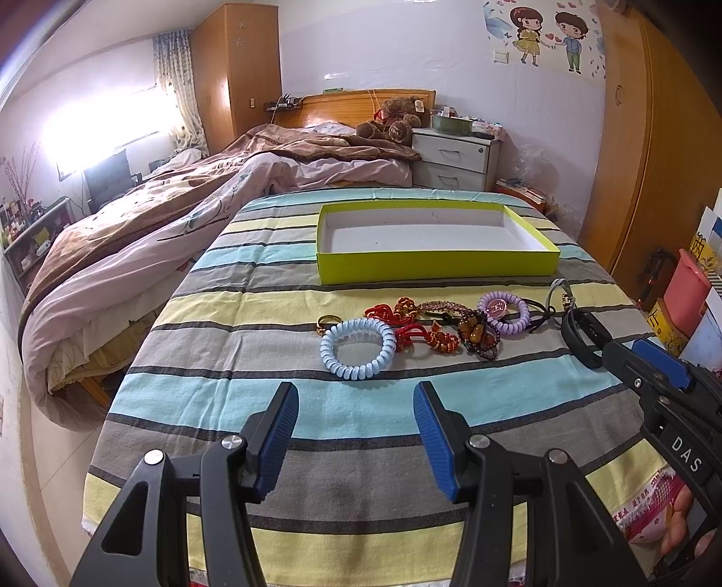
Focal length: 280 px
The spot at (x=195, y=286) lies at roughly 0.274 m from the camera.
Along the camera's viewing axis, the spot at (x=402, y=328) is 0.208 m out.
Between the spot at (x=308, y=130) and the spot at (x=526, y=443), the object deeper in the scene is the spot at (x=308, y=130).
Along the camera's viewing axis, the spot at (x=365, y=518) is 0.116 m out.
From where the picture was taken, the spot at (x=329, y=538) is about 0.108 m away.
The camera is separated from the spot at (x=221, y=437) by 0.148 m.
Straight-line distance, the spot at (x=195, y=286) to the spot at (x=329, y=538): 0.279 m.
